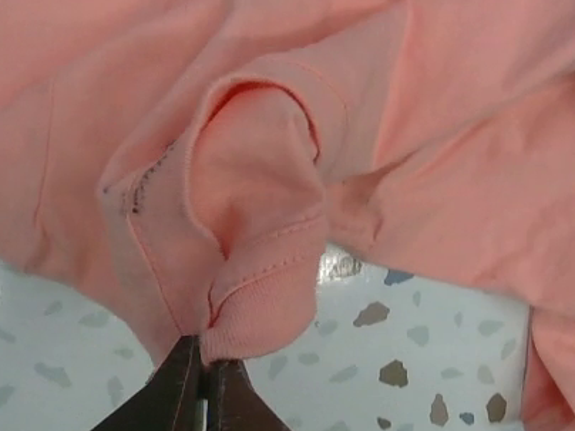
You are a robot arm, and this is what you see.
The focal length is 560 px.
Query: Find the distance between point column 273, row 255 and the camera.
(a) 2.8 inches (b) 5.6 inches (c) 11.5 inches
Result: b
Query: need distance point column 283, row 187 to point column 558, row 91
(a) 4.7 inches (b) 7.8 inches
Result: b
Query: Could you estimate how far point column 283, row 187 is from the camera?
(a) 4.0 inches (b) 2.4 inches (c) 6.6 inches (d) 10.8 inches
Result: c
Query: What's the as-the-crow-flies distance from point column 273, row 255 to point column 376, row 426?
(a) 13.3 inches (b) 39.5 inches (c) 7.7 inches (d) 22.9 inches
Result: c
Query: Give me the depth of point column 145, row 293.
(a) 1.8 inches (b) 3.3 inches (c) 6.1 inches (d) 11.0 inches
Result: c
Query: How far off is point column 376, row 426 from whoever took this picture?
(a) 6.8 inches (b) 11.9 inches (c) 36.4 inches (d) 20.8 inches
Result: b
